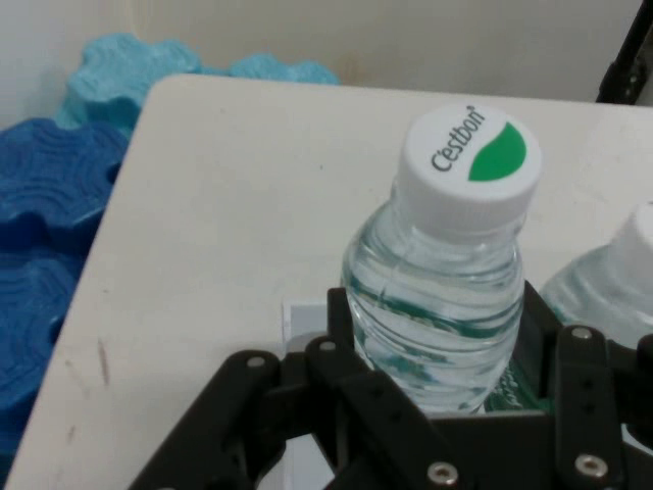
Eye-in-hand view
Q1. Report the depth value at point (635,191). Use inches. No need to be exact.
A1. 20

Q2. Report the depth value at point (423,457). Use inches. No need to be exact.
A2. 4

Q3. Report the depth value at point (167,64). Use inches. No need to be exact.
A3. 26

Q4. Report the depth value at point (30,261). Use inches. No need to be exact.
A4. 18

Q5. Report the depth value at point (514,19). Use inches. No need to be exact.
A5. 37

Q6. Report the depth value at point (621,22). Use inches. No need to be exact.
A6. 37

